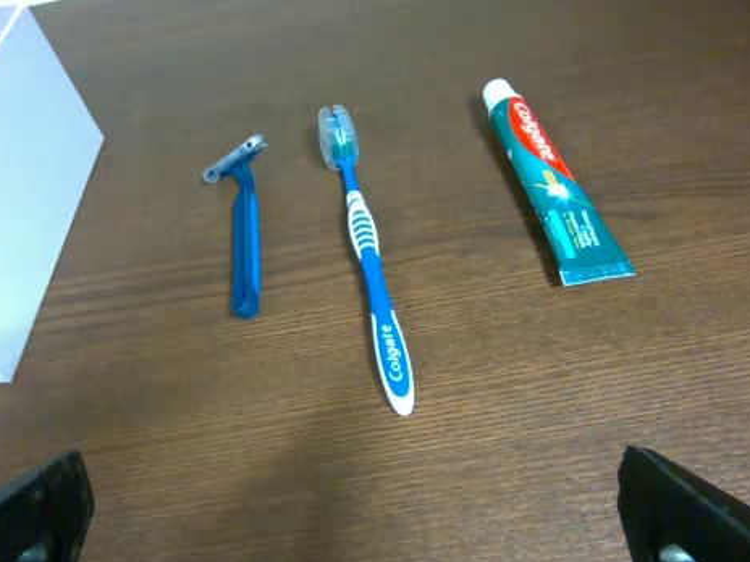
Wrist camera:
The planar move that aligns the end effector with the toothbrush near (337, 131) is 0.4 centimetres left and 2.8 centimetres up.
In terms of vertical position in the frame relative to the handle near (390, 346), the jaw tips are further down.
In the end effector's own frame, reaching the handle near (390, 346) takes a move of 2.1 centimetres right, 4.8 centimetres down and 12.8 centimetres forward.
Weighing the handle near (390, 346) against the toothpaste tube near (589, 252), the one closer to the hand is the handle.
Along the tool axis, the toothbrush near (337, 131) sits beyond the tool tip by 24.3 centimetres.
